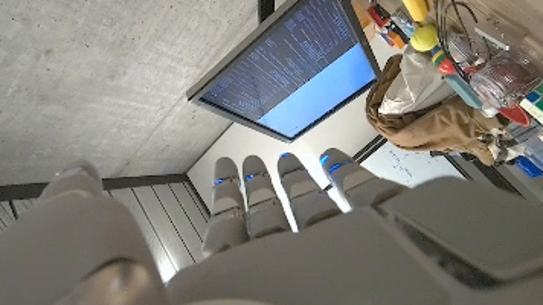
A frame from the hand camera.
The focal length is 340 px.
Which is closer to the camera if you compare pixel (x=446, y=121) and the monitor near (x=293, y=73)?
monitor near (x=293, y=73)
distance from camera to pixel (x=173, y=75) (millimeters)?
1631
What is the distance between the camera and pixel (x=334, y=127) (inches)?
93.6
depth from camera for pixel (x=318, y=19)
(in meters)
0.734
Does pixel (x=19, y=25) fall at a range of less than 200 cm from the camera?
Yes.
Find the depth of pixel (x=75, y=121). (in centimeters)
139.0
